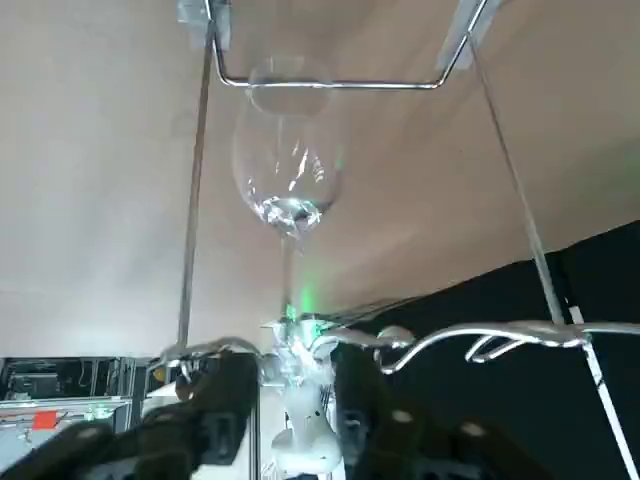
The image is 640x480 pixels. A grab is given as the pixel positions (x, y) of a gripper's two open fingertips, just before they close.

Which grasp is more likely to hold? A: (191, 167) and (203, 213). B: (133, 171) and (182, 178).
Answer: A

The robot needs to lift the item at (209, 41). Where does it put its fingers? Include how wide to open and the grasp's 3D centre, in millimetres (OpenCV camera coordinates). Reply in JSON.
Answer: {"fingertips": [[171, 186], [216, 192]], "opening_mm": 27, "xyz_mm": [-82, -35, 245]}

